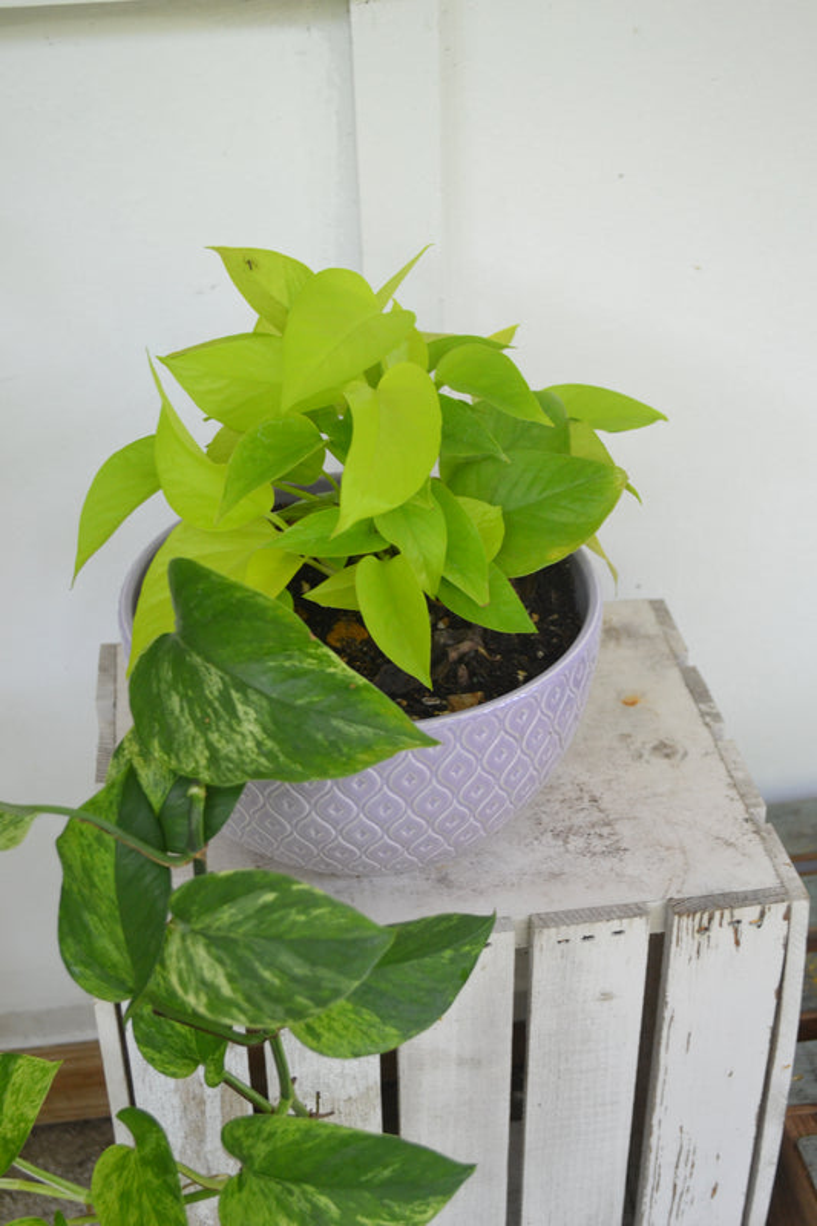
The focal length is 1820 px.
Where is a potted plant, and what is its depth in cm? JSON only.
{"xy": [385, 543], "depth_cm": 80.6}
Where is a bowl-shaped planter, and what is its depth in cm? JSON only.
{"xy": [423, 782], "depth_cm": 83.1}
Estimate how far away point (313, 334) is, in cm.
74.7
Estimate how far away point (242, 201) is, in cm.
105.6
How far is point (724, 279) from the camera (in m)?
1.12
